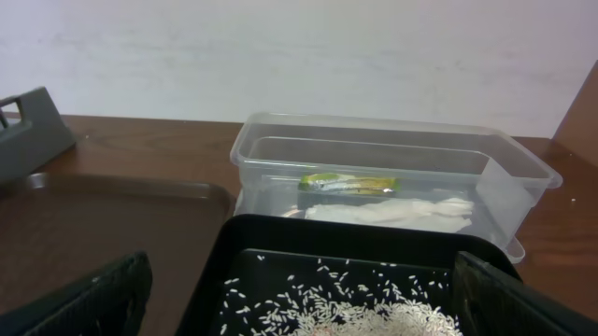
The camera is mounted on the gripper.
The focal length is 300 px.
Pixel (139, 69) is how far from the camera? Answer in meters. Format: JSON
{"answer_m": 0.57}
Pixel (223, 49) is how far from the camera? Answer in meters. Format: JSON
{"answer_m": 0.55}
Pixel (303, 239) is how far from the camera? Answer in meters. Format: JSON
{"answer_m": 0.32}
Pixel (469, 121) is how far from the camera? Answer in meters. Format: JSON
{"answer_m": 0.62}
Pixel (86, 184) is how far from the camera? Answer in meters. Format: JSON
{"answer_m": 0.40}
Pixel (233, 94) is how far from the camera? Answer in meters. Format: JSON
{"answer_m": 0.59}
